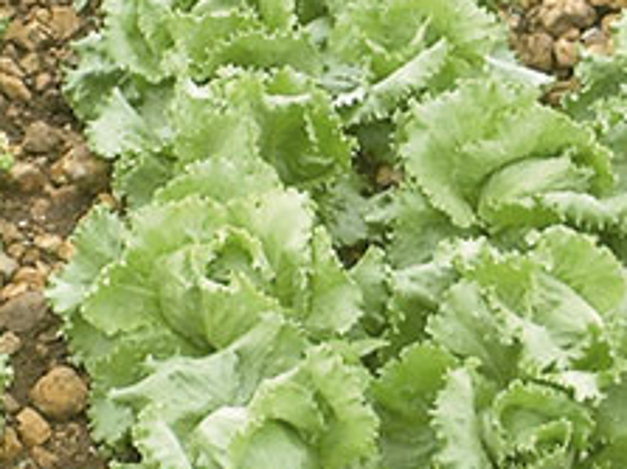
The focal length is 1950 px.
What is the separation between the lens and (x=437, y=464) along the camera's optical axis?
4.10 m

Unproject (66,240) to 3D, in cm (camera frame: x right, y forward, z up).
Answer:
(-65, 510, -1)

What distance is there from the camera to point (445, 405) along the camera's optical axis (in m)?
4.12

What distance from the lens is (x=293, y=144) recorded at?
4953 millimetres

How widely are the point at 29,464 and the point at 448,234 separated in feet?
3.87

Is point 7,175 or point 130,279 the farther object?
point 7,175

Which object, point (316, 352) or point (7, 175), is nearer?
point (316, 352)

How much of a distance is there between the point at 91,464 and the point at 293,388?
710 millimetres

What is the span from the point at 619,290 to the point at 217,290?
0.91 m

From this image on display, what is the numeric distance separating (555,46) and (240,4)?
967 mm

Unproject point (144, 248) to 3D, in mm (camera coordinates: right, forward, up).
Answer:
(-384, 4429, -32)

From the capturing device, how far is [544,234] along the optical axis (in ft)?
14.5

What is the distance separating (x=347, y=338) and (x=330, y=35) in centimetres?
106

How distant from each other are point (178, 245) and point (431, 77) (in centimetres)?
93

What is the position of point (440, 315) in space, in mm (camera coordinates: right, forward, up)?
(280, 4357, -182)

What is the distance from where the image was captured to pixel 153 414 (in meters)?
4.09

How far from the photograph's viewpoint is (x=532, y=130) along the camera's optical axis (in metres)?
4.80

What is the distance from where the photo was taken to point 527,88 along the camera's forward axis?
4.93 m

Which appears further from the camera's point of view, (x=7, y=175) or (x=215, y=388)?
(x=7, y=175)

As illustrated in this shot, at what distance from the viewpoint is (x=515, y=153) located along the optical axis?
4.81 m

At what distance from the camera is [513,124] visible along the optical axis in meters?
4.79
